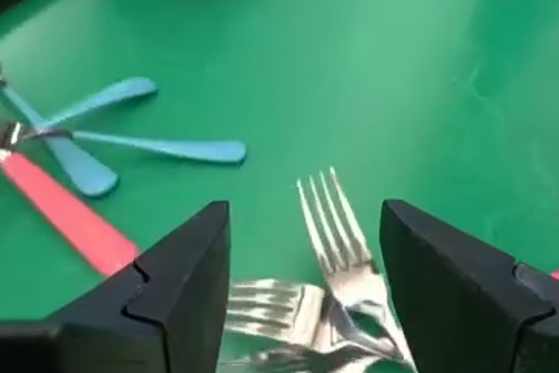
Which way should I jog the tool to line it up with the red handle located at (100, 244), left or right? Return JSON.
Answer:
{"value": "left"}
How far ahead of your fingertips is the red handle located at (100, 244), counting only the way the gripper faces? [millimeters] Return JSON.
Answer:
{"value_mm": 108}
